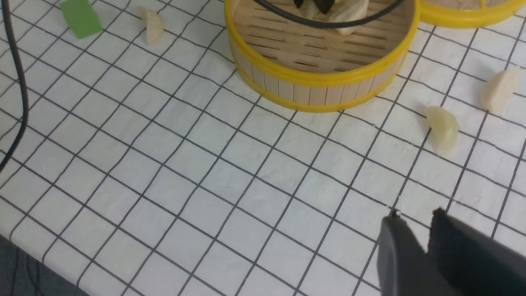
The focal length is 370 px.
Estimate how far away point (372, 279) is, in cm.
36.5
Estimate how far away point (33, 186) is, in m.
0.423
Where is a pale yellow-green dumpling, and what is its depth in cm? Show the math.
Pixel: (441, 118)
Opposite edges: (438, 106), (449, 152)
Apparent size = sqrt((449 - 438)^2 + (152 - 106)^2) = 47 px
Actual size ≈ 5.3 cm
Distance from the camera = focal length * actual size / apparent size = 370 * 5.3 / 47 = 41.7 cm
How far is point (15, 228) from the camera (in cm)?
40.4
